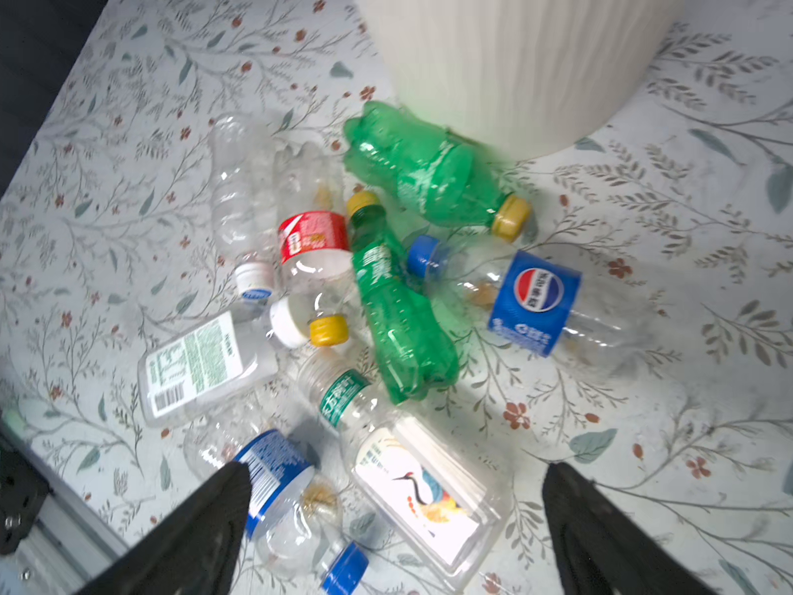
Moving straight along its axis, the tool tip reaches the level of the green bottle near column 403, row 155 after 20.3 cm.
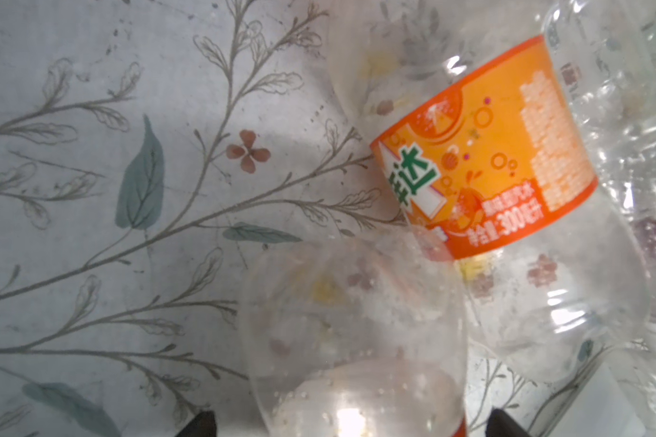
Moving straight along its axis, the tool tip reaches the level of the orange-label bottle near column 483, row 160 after 2.1 cm.
